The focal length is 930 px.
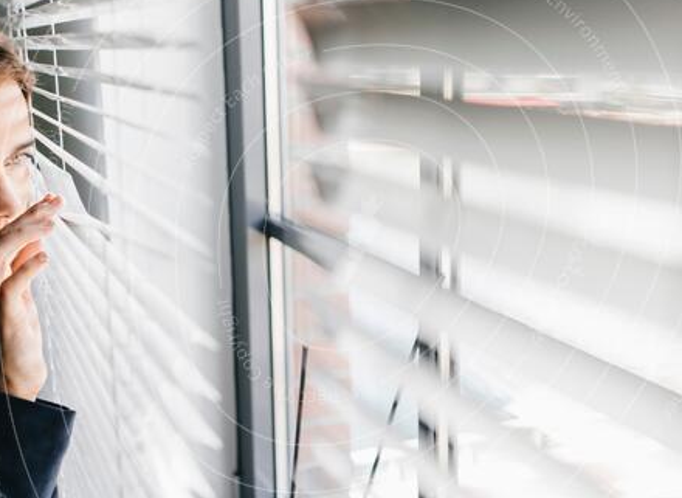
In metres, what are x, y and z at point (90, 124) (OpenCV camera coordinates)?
(-0.14, -0.07, 0.54)

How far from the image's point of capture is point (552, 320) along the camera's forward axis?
52 cm

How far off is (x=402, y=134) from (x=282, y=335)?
0.47ft

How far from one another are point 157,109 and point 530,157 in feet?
0.72

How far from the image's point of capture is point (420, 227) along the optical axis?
0.55 meters

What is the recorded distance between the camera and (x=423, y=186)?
542 mm

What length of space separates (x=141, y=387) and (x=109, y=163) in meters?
0.13

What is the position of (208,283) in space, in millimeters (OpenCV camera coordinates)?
(-80, 21, 564)

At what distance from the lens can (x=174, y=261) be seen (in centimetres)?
55

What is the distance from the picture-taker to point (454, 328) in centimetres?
55

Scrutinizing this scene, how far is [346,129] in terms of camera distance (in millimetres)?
552

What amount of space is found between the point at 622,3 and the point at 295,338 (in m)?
0.27

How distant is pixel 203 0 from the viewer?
0.54 m

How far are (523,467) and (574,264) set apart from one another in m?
0.12

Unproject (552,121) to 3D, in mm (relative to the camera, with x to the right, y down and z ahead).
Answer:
(113, -67, 497)

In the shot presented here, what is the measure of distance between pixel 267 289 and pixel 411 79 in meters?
0.15

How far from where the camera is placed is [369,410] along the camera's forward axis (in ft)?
1.87

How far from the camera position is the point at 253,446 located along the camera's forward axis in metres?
0.57
